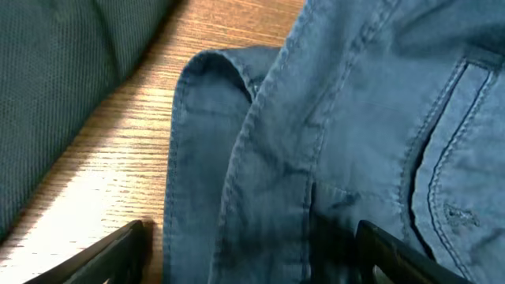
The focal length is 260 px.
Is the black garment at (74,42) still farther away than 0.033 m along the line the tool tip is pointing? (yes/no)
no
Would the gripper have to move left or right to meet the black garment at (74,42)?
left
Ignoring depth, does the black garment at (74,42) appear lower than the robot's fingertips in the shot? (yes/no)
no
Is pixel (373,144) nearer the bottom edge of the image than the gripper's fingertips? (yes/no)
no
